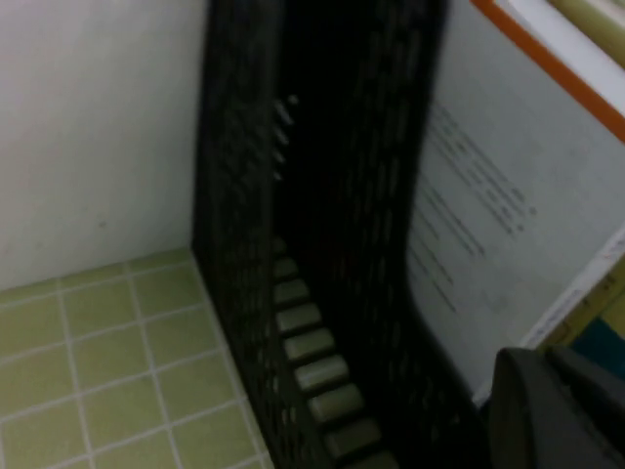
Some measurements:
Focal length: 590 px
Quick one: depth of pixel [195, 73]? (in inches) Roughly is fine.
~16 in.
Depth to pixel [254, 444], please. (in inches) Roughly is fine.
~17 in.
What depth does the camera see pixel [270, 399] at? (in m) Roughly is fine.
~0.40 m.
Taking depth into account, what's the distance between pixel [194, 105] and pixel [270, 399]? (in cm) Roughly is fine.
~21 cm.
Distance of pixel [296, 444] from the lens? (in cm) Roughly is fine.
~37 cm.
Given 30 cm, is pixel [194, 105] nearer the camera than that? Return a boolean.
False
